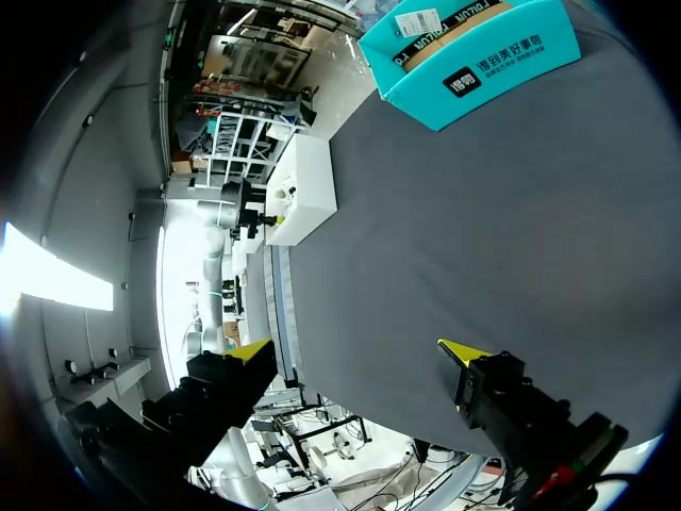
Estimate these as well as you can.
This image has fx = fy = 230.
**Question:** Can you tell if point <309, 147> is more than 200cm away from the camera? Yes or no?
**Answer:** No

